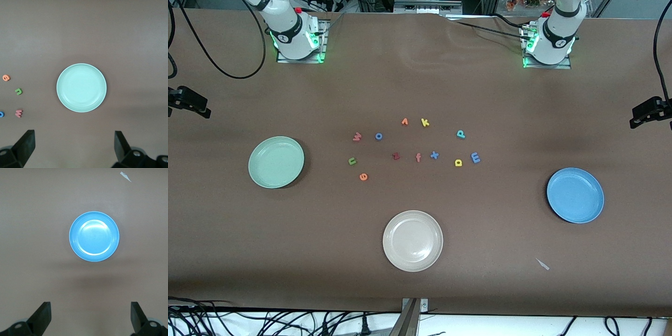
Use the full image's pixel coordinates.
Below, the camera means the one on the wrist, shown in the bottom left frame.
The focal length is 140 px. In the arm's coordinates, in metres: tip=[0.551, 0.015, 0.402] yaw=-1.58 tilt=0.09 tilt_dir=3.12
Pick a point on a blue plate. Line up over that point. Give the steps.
Blue plate: at (94, 236)
Going straight down, the gripper lands at: (97, 250)
Offset right in the picture ≈ -0.011 m
Offset up in the picture ≈ 0.059 m
Picture right, in the arm's axes = (cos(yaw), sin(yaw)) = (cos(-1.58), sin(-1.58)) = (-0.009, -1.000)
Picture up, in the arm's axes = (-sin(yaw), cos(yaw)) = (1.000, -0.009)
Move = offset right × picture right + offset up × picture up = -0.011 × (-0.009, -1.000) + 0.059 × (1.000, -0.009) = (0.059, 0.010) m
Target = tip + move = (0.551, 0.015) + (0.059, 0.010) = (0.610, 0.025) m
Length of the move = √(0.059² + 0.010²) = 0.060 m
Lined up before moving (within 0.02 m)? 0.060 ≥ 0.02, so no
